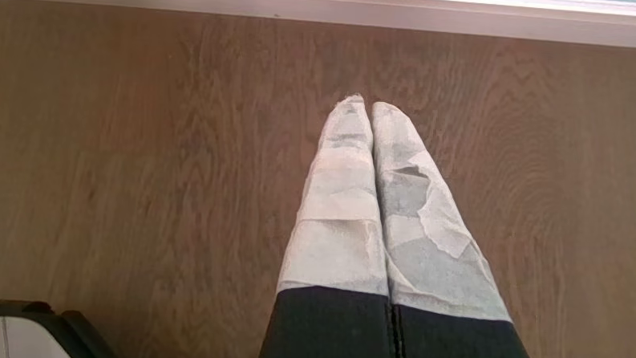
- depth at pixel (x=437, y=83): 0.714m
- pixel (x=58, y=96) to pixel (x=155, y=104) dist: 0.136m
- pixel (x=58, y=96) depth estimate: 0.705m
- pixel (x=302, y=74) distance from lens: 0.715m
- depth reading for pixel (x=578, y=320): 0.654m
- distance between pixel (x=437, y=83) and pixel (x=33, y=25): 0.585m
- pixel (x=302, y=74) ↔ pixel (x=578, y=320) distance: 0.479m
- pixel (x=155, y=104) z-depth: 0.704m
